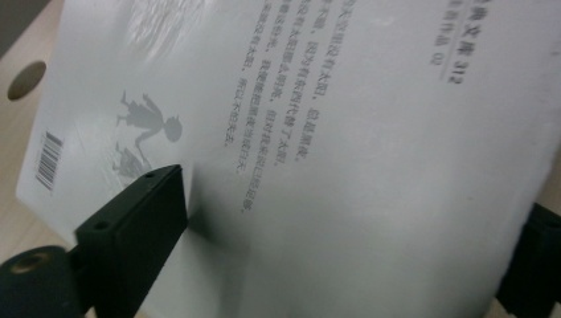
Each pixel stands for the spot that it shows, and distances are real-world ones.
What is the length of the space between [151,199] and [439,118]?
0.07m

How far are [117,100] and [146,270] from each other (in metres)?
0.07

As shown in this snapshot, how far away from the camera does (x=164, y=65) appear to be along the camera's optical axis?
97 mm

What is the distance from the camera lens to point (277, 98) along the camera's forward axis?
0.251 ft

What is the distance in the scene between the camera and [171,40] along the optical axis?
0.10 meters

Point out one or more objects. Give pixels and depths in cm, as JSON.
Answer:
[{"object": "book cover", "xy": [369, 164], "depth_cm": 6.5}]

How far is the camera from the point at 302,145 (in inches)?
2.84

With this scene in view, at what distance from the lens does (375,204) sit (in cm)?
6.3

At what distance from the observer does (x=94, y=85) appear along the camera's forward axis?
115mm

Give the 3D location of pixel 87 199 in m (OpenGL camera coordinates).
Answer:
(-0.077, -0.016, -0.114)

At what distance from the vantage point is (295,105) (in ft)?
0.24

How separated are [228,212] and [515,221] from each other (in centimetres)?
6.5

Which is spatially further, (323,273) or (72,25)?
(72,25)

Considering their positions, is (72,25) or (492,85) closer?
(492,85)

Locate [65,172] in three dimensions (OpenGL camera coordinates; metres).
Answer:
(-0.093, -0.006, -0.122)

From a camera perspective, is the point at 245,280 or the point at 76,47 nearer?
the point at 245,280

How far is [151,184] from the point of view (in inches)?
2.88

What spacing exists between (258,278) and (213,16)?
8.1cm
